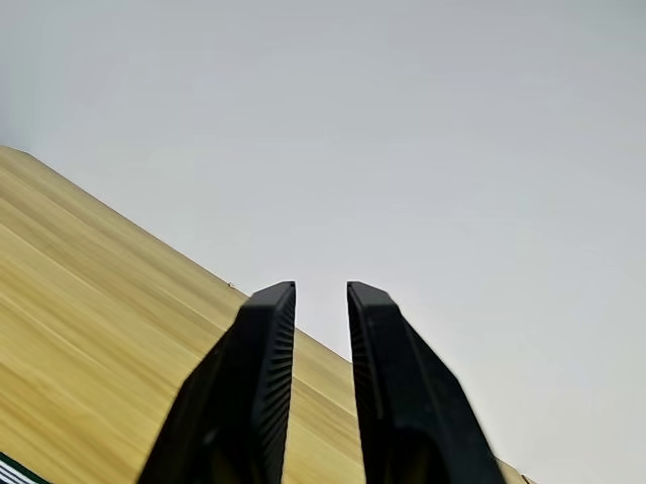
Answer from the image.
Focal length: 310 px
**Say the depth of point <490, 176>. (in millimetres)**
681 mm

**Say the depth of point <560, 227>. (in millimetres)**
668 mm

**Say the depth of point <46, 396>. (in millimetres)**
277 mm

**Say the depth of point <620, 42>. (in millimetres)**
600 mm

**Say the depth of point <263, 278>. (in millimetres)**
802 mm

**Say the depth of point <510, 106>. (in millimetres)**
656 mm

